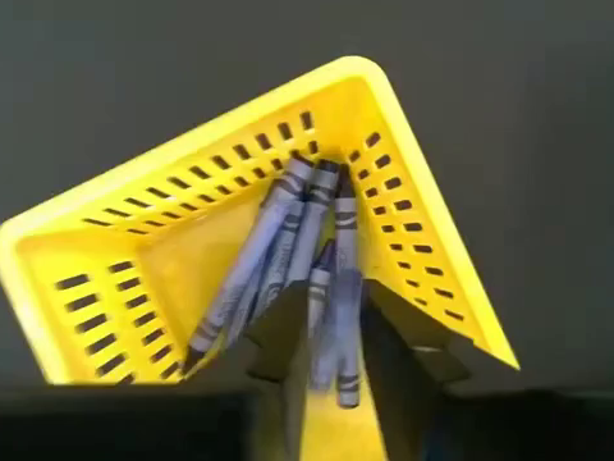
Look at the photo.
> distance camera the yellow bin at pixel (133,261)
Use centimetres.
16 cm
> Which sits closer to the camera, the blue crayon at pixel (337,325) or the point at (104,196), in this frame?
the point at (104,196)
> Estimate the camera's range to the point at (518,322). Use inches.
7 in
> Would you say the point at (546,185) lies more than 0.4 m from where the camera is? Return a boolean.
false
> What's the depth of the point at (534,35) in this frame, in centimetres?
16 cm
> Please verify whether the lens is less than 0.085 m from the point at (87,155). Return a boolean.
false
